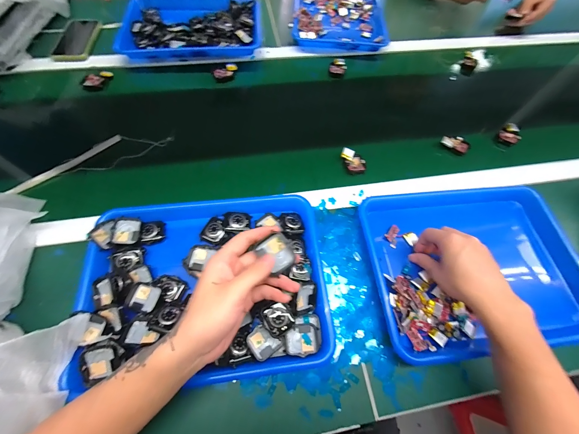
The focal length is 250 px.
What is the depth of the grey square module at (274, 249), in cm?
28.2
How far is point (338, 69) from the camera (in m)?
0.60
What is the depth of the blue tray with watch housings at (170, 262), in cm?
35.4
